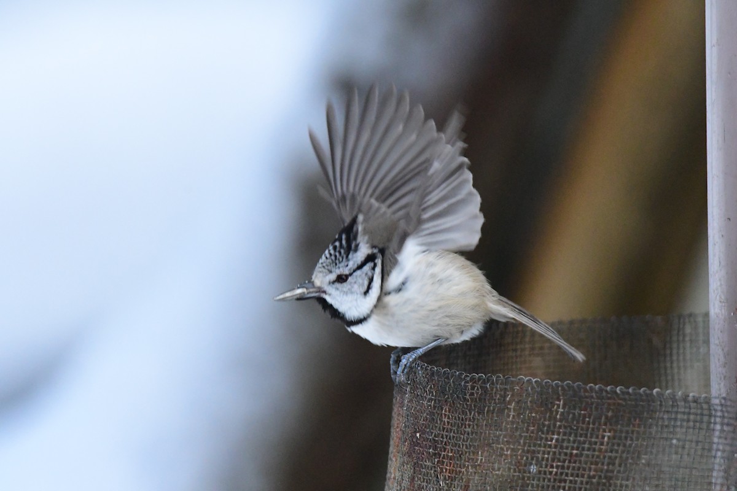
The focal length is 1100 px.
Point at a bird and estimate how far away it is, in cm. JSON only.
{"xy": [405, 232], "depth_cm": 37.1}
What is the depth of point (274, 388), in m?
0.417
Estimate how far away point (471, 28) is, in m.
0.380
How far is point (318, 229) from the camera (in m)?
0.416
